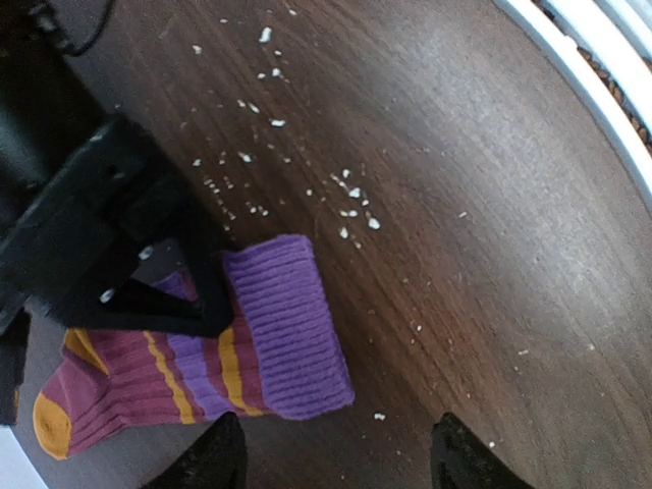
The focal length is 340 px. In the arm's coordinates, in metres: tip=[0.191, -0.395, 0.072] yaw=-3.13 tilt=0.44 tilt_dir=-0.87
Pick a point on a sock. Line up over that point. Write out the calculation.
Sock: pixel (277, 362)
Spot straight below the gripper: (373, 365)
Error right in the picture ≈ -0.042 m
Error up in the picture ≈ -0.002 m
Picture right, in the arm's axes = (cos(yaw), sin(yaw)) = (cos(-3.13), sin(-3.13)) = (-1.000, -0.012)
Picture up, in the arm's axes = (-sin(yaw), cos(yaw)) = (0.012, -1.000)
Move = error right * picture right + error up * picture up = -0.042 * (-1.000, -0.012) + (-0.002) * (0.012, -1.000) = (0.042, 0.003) m
New position = tip + move = (0.191, -0.395) + (0.042, 0.003) = (0.233, -0.392) m
Distance to move = sqrt(0.042^2 + 0.003^2) = 0.042 m
Lined up before moving (within 0.02 m)? 0.042 >= 0.02, so no
